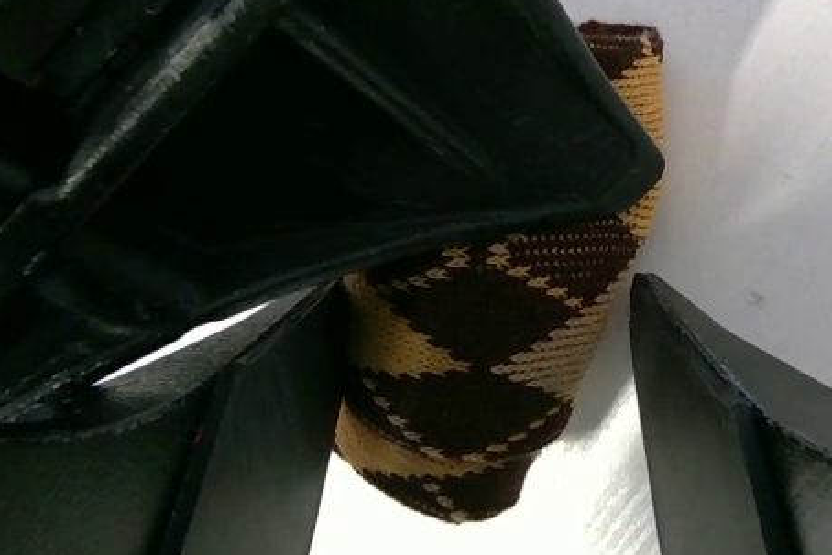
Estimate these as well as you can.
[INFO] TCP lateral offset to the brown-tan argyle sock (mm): 2 left
